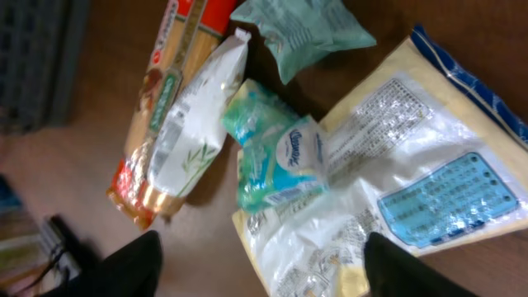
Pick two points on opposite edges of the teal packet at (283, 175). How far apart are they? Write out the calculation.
Real span ~ 5.1 cm
Edges: (272, 135), (290, 200)
Span in pixels = sqrt((290 - 272)**2 + (200 - 135)**2) = 67 px
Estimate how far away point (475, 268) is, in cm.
17.7
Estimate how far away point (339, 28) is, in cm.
19.7
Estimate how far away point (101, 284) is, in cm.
6.2
